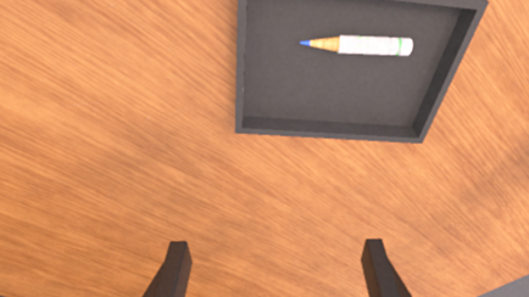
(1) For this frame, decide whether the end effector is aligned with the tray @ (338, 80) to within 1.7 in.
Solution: No
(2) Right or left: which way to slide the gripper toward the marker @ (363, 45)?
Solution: Right
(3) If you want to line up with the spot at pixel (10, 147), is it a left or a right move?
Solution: Left
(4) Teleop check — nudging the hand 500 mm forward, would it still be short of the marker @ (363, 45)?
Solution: No
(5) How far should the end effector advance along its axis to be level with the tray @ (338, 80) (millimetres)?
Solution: 272 mm
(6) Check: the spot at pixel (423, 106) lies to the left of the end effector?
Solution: No
